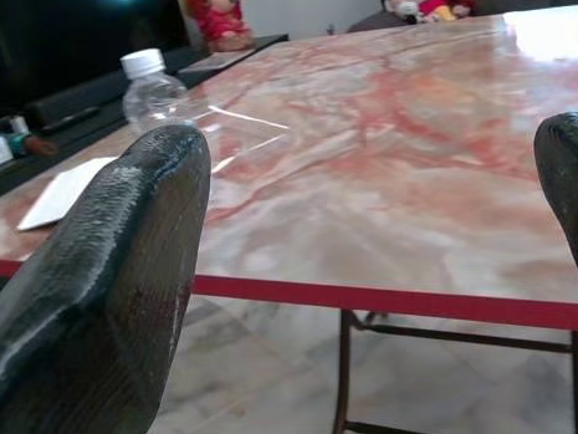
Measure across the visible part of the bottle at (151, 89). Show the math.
Physical span ≈ 4.6 cm
Edge pixels: (125, 96), (179, 82)
Span in the image = √((179 - 125)² + (96 - 82)²) = 56 px
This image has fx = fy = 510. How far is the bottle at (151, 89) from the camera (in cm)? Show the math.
Distance from the camera = focal length × physical span / span in the image = 510 × 4.6 / 56 = 41.9 cm
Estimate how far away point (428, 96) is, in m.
0.615
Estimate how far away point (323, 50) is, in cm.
101.2
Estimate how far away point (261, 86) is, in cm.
83.2
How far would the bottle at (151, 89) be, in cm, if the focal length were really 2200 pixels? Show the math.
Distance from the camera = focal length × physical span / span in the image = 2200 × 4.6 / 56 = 180.7 cm
